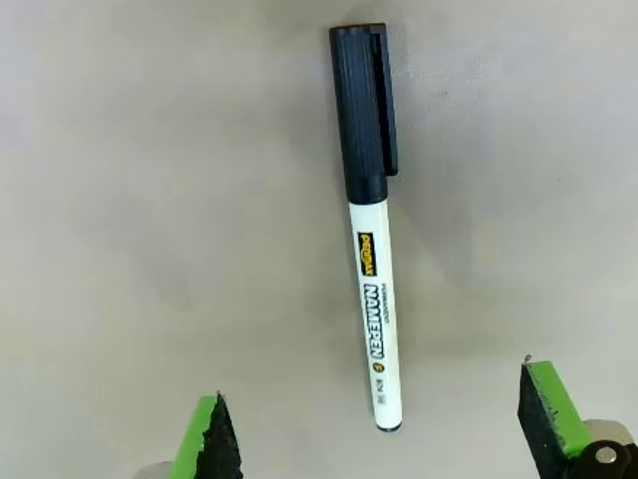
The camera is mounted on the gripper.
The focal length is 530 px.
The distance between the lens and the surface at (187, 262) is 6.7 in.
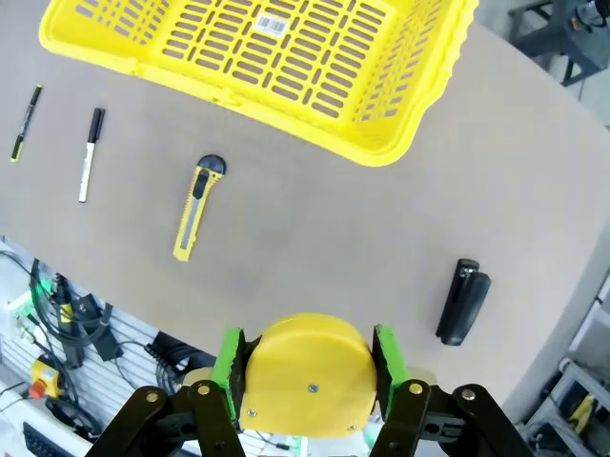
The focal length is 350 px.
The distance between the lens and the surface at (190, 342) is 18.8 in.
